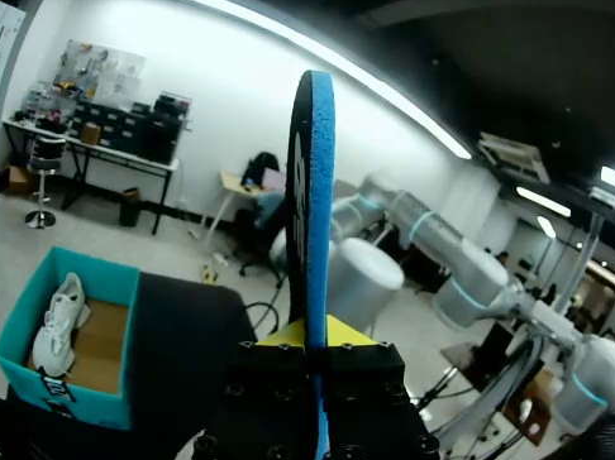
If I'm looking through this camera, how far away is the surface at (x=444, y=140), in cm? 370.2
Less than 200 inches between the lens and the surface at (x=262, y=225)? Yes
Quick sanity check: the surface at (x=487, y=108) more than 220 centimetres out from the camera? Yes
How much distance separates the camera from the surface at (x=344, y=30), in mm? 2399
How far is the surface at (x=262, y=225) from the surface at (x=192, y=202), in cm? 106.9
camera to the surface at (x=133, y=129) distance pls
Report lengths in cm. 202.7
